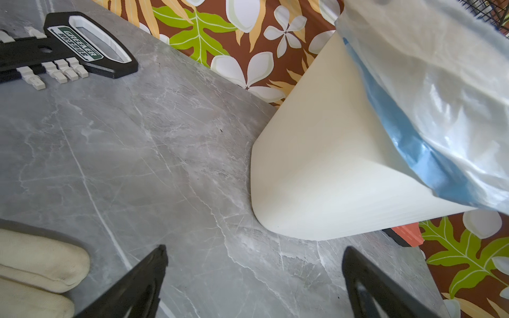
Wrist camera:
What's the forward offset of the crinkled translucent bag at (x=430, y=56) from the fingertips along the tool axis, in meters?
Answer: 0.054 m.
What is the Euclidean distance from the gripper fingertips to the beige glove at (x=45, y=263), in meters?
Answer: 0.202 m.
The crinkled translucent bag at (x=430, y=56), left or right of the fingertips, and how much, in meters?
Answer: Right: 0.102 m.
